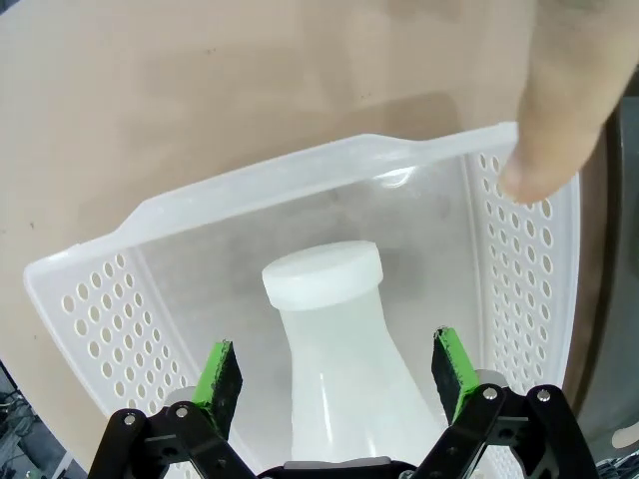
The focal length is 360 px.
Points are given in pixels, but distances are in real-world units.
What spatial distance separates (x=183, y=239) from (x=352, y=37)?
132mm

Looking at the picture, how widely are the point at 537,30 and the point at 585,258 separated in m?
0.145

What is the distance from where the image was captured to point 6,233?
0.177m

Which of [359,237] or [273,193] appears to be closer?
[273,193]

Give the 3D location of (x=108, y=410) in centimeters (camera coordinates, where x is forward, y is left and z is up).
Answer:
(13.4, 9.6, -7.6)

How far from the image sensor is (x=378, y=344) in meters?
0.140

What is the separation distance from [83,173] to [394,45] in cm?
17.6

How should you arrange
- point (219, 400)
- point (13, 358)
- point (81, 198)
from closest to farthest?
1. point (219, 400)
2. point (81, 198)
3. point (13, 358)

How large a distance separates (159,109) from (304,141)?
7.4cm

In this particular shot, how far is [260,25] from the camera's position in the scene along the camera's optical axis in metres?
0.147

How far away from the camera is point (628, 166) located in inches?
6.57

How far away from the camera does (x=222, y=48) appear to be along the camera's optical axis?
0.150 m

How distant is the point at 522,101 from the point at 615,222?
0.373 ft

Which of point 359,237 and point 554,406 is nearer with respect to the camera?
point 554,406

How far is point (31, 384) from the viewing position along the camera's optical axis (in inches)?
8.87

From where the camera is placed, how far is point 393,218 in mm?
182

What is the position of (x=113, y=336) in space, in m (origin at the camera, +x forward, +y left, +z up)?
(0.153, 0.099, -0.045)

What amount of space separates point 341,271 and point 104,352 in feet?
0.380

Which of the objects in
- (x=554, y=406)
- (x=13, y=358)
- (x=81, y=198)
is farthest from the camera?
(x=13, y=358)

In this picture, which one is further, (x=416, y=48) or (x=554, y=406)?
(x=416, y=48)

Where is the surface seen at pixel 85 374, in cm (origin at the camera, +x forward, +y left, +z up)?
(12.7, 10.1, -5.6)

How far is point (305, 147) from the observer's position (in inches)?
6.75

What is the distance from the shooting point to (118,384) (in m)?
0.146
